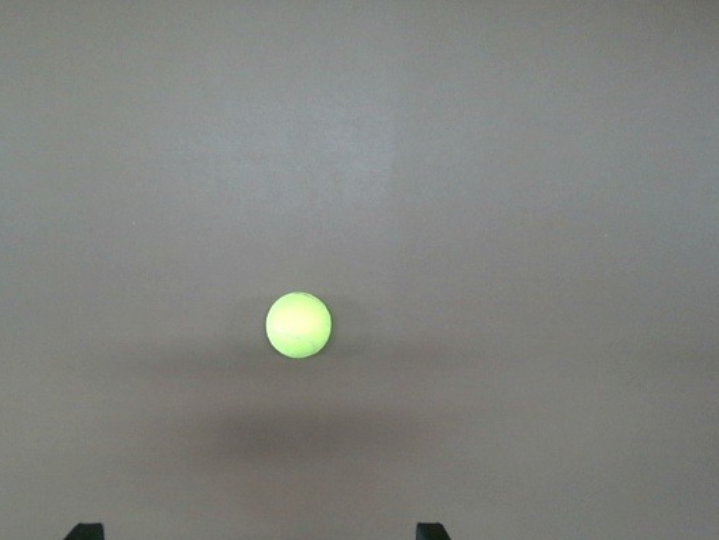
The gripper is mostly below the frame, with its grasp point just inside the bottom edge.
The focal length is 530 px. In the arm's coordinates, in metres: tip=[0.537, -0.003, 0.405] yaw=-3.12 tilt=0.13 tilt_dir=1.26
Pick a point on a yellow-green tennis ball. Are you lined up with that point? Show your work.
Yellow-green tennis ball: pixel (298, 318)
Going straight down, the gripper lands at: (300, 319)
Offset right in the picture ≈ -0.002 m
Offset up in the picture ≈ 0.001 m
Picture right, in the arm's axes = (cos(yaw), sin(yaw)) = (cos(-3.12), sin(-3.12)) = (-1.000, -0.022)
Picture up, in the arm's axes = (-sin(yaw), cos(yaw)) = (0.022, -1.000)
Move = offset right × picture right + offset up × picture up = -0.002 × (-1.000, -0.022) + 0.001 × (0.022, -1.000) = (0.002, -0.001) m
Goal = tip + move = (0.537, -0.003) + (0.002, -0.001) = (0.539, -0.004) m
Length of the move = √(0.002² + (-0.001)²) = 0.002 m
Lined up (within 0.02 m)? 0.002 < 0.02, so yes
